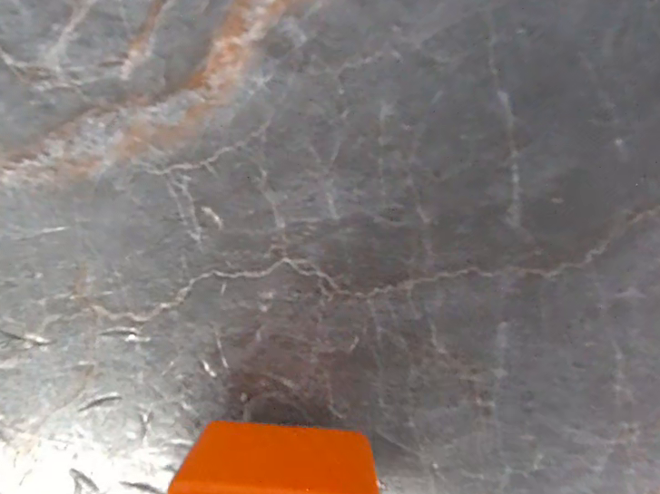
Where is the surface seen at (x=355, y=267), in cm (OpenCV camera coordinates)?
(0.4, 0.3, 11.4)

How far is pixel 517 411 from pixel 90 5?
0.343 ft

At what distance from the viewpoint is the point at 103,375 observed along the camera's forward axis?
11.4cm

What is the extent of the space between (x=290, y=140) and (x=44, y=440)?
74 millimetres

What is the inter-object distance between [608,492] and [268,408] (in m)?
0.066

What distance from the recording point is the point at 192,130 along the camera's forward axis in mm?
108

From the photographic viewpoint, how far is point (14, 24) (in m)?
0.103

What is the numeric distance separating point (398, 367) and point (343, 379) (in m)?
0.010

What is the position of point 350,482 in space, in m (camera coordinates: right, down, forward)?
(0.002, 0.031, 0.089)

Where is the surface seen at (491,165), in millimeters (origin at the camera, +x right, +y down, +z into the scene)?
(27, -13, 113)

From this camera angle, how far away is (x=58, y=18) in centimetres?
10.4

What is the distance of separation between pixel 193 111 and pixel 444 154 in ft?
0.148

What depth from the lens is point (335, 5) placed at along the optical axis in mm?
107

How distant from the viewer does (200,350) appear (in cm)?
11.5

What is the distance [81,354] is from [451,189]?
0.247ft

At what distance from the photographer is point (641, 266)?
11.7 centimetres

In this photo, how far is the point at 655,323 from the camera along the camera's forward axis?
119 mm

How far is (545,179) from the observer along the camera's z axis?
114 millimetres
